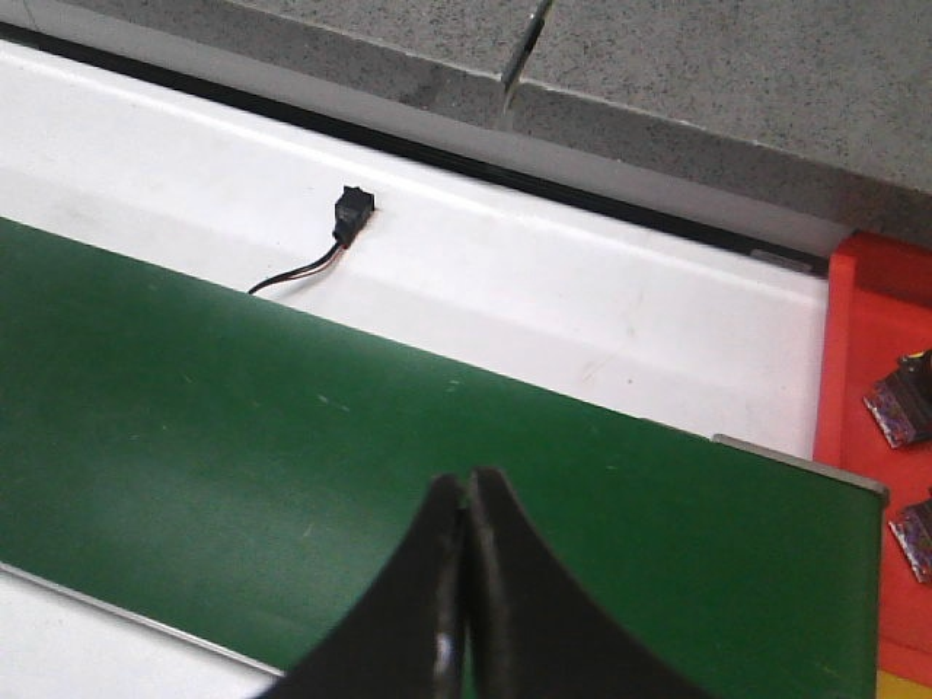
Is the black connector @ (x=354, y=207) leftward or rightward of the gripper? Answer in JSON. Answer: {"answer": "left"}
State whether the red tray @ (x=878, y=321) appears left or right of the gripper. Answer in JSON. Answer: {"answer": "right"}
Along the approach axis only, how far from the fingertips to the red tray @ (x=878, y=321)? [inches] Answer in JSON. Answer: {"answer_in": 12.1}
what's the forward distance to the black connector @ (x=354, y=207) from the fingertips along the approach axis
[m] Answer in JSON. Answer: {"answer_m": 0.355}
